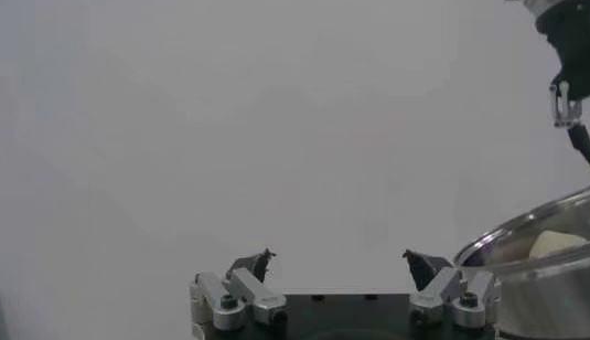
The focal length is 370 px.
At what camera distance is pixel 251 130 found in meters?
0.649

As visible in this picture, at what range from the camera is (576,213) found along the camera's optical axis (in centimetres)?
45.2

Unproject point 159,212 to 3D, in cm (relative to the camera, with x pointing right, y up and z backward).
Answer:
(-23.5, -7.4, -64.6)

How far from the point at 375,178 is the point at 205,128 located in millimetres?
316

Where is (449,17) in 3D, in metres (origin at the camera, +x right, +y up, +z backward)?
(0.300, 0.296, -0.691)

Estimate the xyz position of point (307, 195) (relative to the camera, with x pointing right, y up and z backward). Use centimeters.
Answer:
(2.3, -4.6, -64.6)

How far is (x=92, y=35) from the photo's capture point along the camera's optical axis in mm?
672

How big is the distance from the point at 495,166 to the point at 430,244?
0.676ft

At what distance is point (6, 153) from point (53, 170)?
9.1 cm

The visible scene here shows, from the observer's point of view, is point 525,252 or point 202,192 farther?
point 202,192

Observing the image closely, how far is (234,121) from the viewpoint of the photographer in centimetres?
64.9

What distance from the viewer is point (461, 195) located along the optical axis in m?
0.682

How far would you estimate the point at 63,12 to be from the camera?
2.225ft

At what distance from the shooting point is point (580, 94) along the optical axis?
416 mm

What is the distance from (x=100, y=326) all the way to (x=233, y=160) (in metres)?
0.367

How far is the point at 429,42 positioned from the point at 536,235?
405 millimetres

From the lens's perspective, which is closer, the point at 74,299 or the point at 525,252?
the point at 525,252

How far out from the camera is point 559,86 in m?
0.430

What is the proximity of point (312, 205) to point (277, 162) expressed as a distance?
0.098 m

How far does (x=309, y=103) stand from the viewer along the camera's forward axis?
2.177 ft
